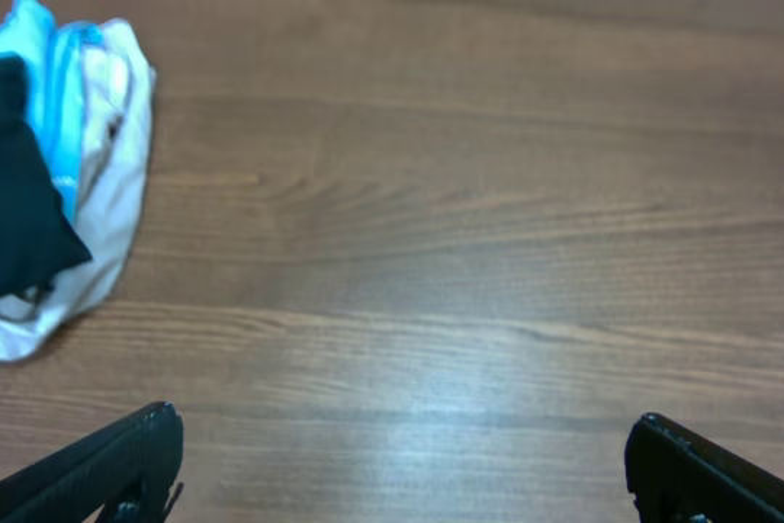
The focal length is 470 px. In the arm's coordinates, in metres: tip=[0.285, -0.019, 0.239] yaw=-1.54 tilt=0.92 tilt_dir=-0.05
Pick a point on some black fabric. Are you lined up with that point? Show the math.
Black fabric: pixel (10, 241)
Going straight down, the gripper lands at: (364, 473)
Error right in the picture ≈ -0.202 m
Error up in the picture ≈ 0.109 m
Picture right, in the arm's axes = (cos(yaw), sin(yaw)) = (cos(-1.54), sin(-1.54)) = (0.031, -1.000)
Picture up, in the arm's axes = (-sin(yaw), cos(yaw)) = (1.000, 0.031)
Move = error right * picture right + error up * picture up = -0.202 * (0.031, -1.000) + 0.109 * (1.000, 0.031) = (0.103, 0.205) m
New position = tip + move = (0.285, -0.019) + (0.103, 0.205) = (0.388, 0.186) m
Distance to move = sqrt(0.103^2 + 0.205^2) = 0.229 m
Lined up (within 0.02 m)? 0.229 >= 0.02, so no
